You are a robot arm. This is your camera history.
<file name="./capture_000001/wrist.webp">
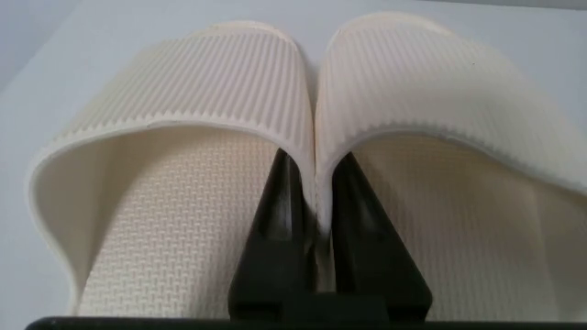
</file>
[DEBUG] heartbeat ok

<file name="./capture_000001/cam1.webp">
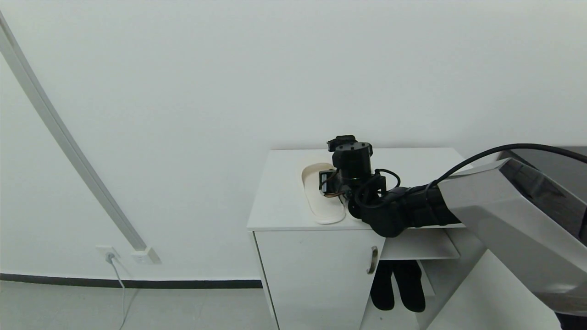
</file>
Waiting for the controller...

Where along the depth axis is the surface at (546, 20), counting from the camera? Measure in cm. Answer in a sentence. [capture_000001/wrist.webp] It's about 21.9 cm away.
